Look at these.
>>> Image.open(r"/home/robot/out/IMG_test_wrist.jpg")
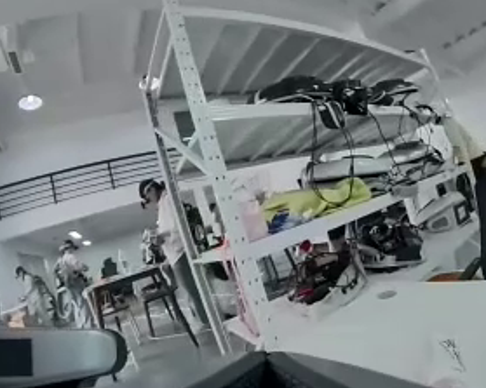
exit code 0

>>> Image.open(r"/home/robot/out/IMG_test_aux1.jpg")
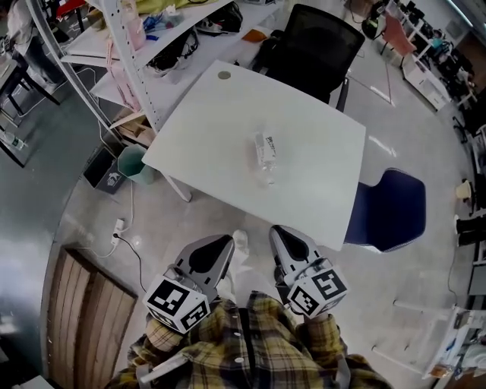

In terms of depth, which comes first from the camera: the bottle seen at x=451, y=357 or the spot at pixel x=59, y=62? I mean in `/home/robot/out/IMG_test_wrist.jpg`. bottle seen at x=451, y=357
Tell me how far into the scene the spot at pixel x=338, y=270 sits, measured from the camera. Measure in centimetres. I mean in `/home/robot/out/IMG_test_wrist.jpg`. 113.0
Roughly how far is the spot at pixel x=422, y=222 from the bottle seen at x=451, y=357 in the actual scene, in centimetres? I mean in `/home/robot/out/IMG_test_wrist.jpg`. 172.8
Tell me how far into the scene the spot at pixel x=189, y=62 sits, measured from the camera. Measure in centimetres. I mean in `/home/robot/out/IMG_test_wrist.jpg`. 78.6
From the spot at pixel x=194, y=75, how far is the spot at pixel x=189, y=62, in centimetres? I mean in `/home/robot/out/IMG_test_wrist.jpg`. 5.4
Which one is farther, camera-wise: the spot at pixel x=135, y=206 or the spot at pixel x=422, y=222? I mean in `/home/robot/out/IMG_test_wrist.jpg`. spot at pixel x=135, y=206
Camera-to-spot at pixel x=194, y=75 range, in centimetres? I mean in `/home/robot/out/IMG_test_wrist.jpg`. 78.0
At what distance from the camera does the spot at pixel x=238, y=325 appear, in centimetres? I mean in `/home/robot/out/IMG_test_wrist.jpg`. 109.8
